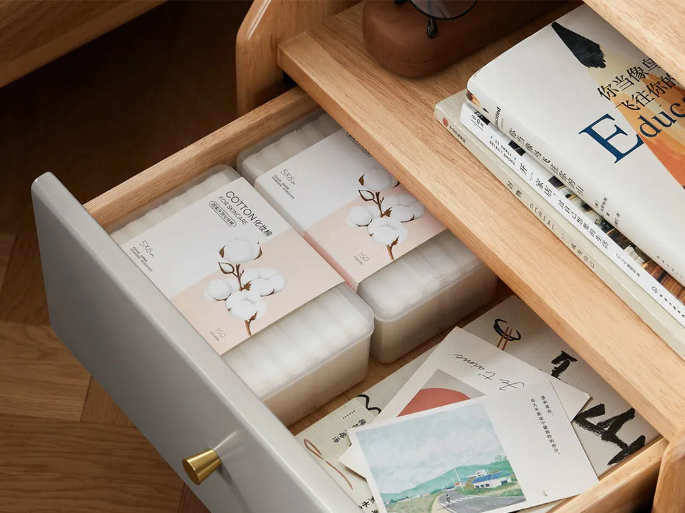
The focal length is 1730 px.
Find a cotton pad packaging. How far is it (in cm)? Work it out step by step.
Position in the image: (281, 344)
Edge pixels: (163, 196), (346, 387)
Apparent size = sqrt((346 - 163)^2 + (387 - 196)^2) = 265 px
Real size: about 17.5 cm
Distance = focal length * real size / apparent size = 1730 * 17.5 / 265 = 114.2 cm
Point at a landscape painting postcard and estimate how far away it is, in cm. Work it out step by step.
Position in the image: (473, 461)
Edge pixels: (367, 479), (579, 442)
Apparent size = sqrt((579 - 367)^2 + (479 - 442)^2) = 215 px
Real size: about 13.9 cm
Distance = focal length * real size / apparent size = 1730 * 13.9 / 215 = 111.8 cm
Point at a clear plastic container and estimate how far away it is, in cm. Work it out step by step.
Position in the image: (292, 340)
Edge pixels: (160, 199), (344, 389)
Apparent size = sqrt((344 - 160)^2 + (389 - 199)^2) = 264 px
Real size: about 17.4 cm
Distance = focal length * real size / apparent size = 1730 * 17.4 / 264 = 114.0 cm
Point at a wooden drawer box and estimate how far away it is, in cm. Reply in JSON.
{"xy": [267, 451], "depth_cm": 101.2}
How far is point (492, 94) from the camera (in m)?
1.118
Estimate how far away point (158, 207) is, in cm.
118.6
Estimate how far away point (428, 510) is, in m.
1.094
